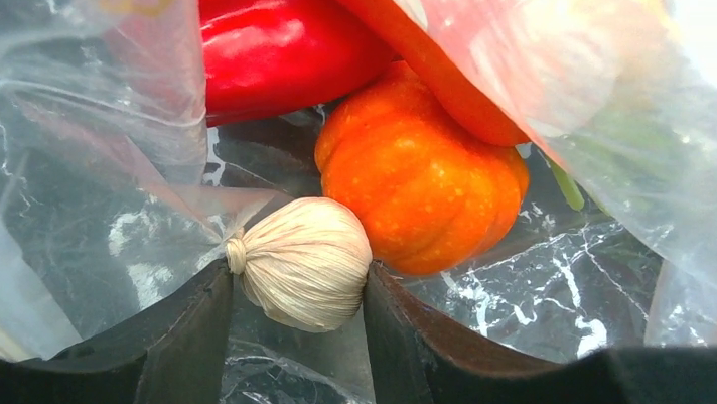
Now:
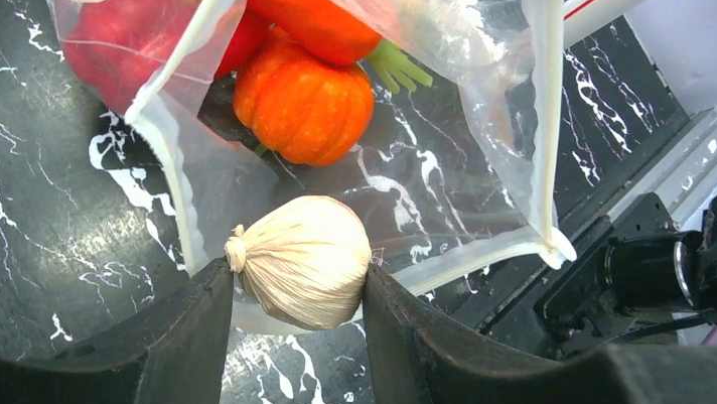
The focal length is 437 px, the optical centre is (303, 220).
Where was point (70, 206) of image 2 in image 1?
[66, 299]
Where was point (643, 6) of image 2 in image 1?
out of view
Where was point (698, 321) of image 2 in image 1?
out of view
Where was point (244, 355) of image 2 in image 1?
out of view
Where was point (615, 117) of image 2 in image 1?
out of view
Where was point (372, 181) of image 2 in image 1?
hidden
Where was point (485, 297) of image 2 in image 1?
out of view
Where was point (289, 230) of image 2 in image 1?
moved
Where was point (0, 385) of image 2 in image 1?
on the gripper
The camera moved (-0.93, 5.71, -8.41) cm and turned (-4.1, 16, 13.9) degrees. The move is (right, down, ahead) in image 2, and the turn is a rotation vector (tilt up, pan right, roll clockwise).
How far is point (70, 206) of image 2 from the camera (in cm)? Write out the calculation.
Match in image 1: (66, 299)
Lens distortion: small
Corrected for the turn = (66, 299) rotated by (4.1, -16, -13.9) degrees = (-88, 363)
Disparity in x = -88 − 70 = -158 px
Pixels from centre = -88 − 303 = -391 px
Depth = (focal length × move right − pixels from centre × move ahead) ÷ disparity = (437 × (-0.93) − (-391) × (-8.41)) ÷ (-158) = (-406.41 − 3288.31) ÷ (-158) = -3694.72 ÷ (-158) = 23.4 cm
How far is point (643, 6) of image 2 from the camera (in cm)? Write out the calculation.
Match in image 1: out of view, so can't triangulate
Estimated depth ≈ 47.7 cm
